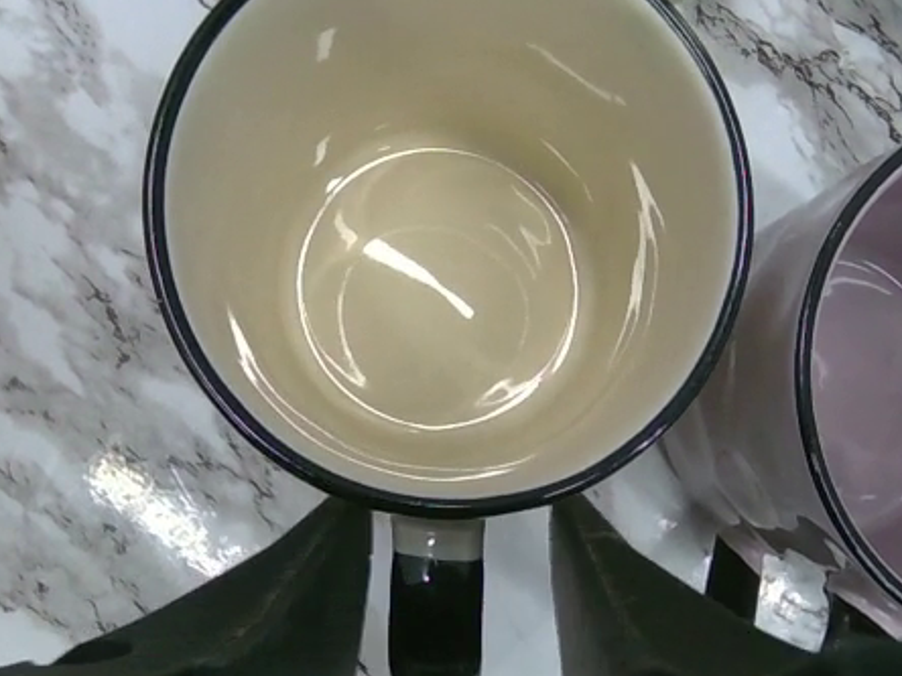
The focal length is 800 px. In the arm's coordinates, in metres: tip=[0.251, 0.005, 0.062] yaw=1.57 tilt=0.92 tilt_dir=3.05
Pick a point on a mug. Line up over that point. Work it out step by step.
Mug: at (449, 224)
Spot straight below the gripper: (458, 507)
Error right in the picture: about -0.001 m
Error up in the picture: about 0.056 m
Picture right, in the arm's axes = (cos(yaw), sin(yaw)) = (cos(1.57), sin(1.57)) = (0.001, 1.000)
Picture up, in the arm's axes = (-sin(yaw), cos(yaw)) = (-1.000, 0.001)
Move = error right * picture right + error up * picture up = -0.001 * (0.001, 1.000) + 0.056 * (-1.000, 0.001) = (-0.056, -0.001) m
Target = tip + move = (0.251, 0.005) + (-0.056, -0.001) = (0.195, 0.004) m
Distance to move = sqrt((-0.056)^2 + (-0.001)^2) = 0.056 m
Lined up before the move (within 0.02 m)? 0.056 >= 0.02, so no
